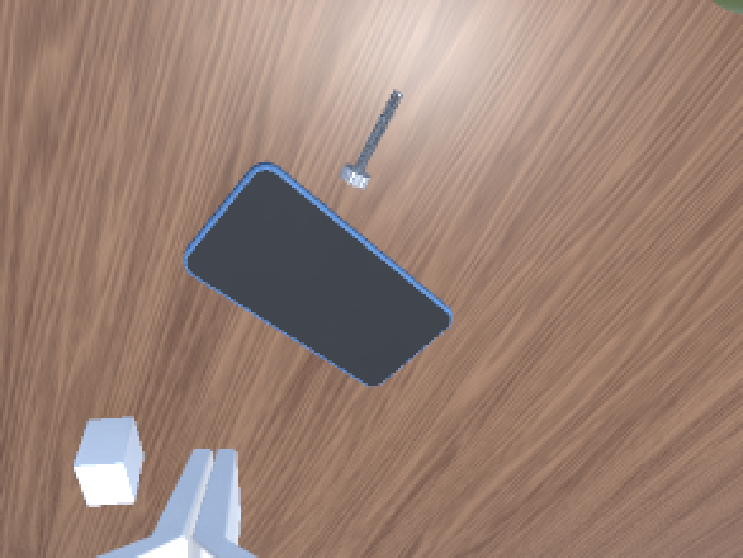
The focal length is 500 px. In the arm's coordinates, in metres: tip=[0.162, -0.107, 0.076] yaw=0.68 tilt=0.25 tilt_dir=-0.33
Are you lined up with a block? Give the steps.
Block: pixel (110, 462)
Spot straight below the gripper: (229, 199)
Error right in the picture ≈ -0.084 m
Error up in the picture ≈ -0.149 m
Picture right, in the arm's axes = (cos(yaw), sin(yaw)) = (cos(0.68), sin(0.68)) = (0.778, 0.629)
Picture up, in the arm's axes = (-sin(yaw), cos(yaw)) = (-0.629, 0.778)
Move = error right * picture right + error up * picture up = -0.084 * (0.778, 0.629) + (-0.149) * (-0.629, 0.778) = (0.028, -0.169) m
New position = tip + move = (0.162, -0.107) + (0.028, -0.169) = (0.190, -0.276) m
Distance to move = sqrt(0.028^2 + (-0.169)^2) = 0.171 m
Lined up (within 0.02 m)? 0.171 >= 0.02, so no
